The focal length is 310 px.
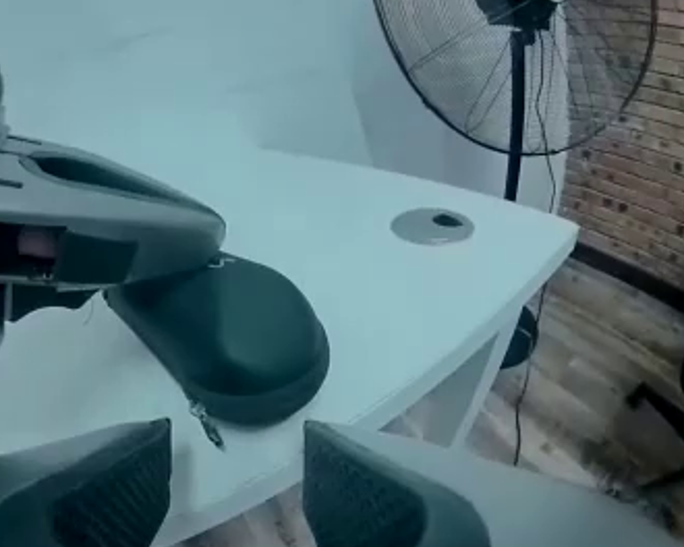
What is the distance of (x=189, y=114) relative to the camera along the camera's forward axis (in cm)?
52.5

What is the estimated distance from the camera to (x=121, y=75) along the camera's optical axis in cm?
41.3

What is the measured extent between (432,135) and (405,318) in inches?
38.22

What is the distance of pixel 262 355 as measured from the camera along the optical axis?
0.11 m

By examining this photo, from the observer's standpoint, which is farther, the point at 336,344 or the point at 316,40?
the point at 316,40

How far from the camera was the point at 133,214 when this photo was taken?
0.09 meters

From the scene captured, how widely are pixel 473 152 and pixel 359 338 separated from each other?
121.6 centimetres

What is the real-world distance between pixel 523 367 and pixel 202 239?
133.4 cm

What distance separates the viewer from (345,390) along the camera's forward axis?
0.15 metres

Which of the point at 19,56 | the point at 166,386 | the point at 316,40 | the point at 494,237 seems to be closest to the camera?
the point at 166,386

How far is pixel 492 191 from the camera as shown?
1.36 meters

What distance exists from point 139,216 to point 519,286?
21.2cm

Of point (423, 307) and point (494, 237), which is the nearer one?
point (423, 307)

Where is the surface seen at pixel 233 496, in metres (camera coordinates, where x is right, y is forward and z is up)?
(-0.037, 0.102, -0.088)

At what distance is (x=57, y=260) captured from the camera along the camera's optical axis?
0.07m

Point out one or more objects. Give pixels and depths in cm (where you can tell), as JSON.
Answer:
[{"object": "table", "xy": [450, 291], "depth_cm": 20.1}, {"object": "glasses case", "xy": [237, 330]}]

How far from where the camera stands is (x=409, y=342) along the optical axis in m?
0.17

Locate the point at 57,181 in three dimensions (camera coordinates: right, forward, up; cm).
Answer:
(-9.2, 7.3, 3.2)
